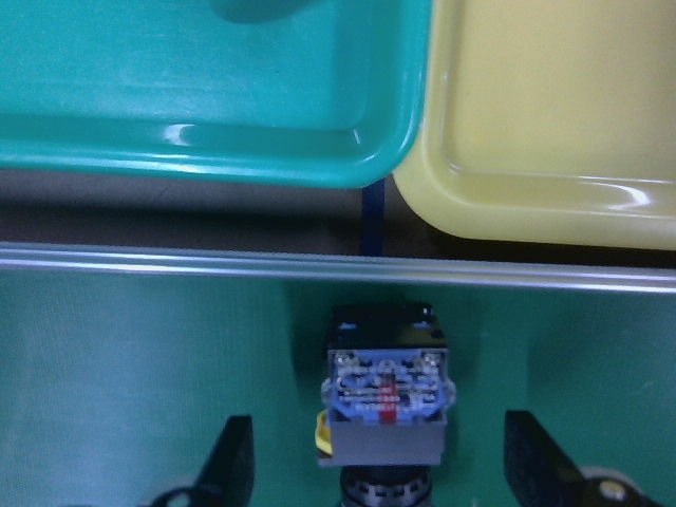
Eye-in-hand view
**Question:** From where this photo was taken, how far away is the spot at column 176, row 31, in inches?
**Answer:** 8.0

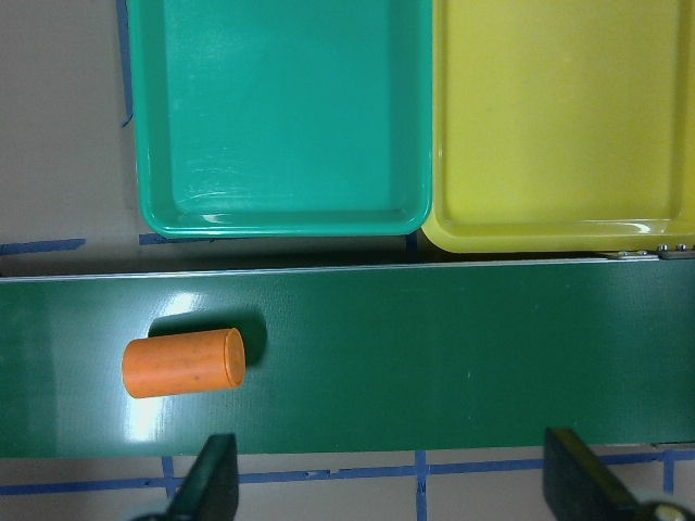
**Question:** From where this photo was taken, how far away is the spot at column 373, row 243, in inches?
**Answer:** 18.2

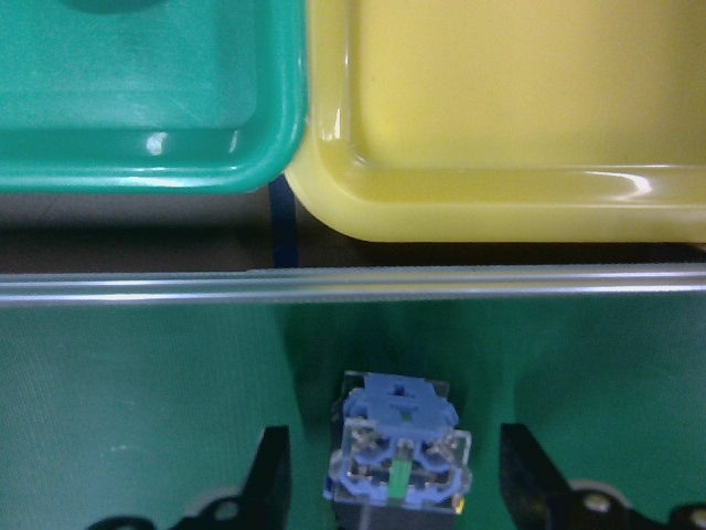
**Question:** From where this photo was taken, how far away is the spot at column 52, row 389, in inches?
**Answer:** 6.2

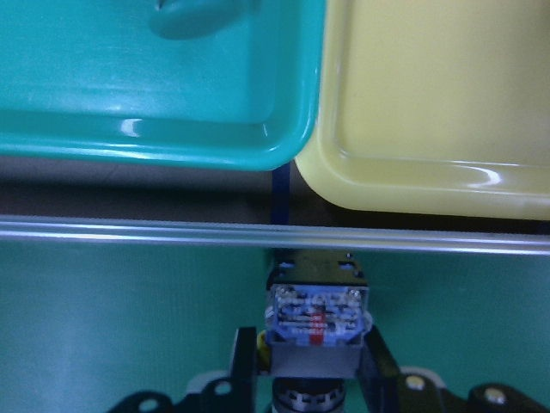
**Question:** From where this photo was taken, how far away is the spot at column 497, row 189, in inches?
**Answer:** 8.0

